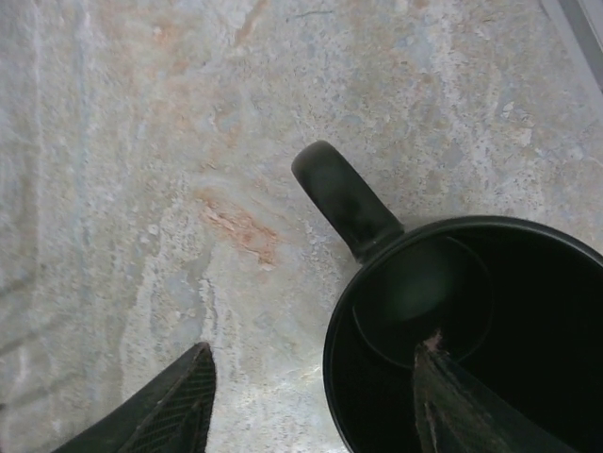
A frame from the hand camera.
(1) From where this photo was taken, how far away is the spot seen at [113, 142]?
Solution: About 20.2 cm from the camera.
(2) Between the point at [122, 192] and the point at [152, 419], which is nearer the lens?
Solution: The point at [152, 419].
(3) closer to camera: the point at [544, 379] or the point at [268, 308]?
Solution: The point at [544, 379], by the look of it.
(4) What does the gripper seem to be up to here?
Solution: It seems to be reaching for the mug, with one finger over its opening and the other outside it.
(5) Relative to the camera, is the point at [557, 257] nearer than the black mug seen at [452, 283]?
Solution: yes
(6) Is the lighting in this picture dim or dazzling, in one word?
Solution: Dim
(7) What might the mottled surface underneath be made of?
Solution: It looks like stone or stone-effect tile, with grey, cream and rusty patches.
